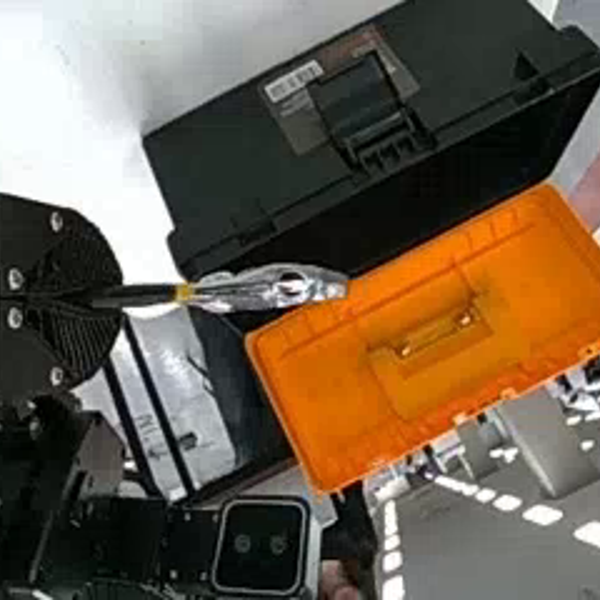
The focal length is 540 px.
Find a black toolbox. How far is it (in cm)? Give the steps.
Pixel: (411, 121)
Endpoints: (171, 246), (582, 35)
Size in the image = √((582 − 171)² + (246 − 35)²) = 462 px
Physical size ≈ 33.9 cm
Depth = focal length × physical size ÷ size in the image = 540 × 33.9 ÷ 462 = 39.6 cm
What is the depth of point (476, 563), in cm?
534.8
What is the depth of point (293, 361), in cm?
57.9
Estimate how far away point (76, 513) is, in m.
0.238
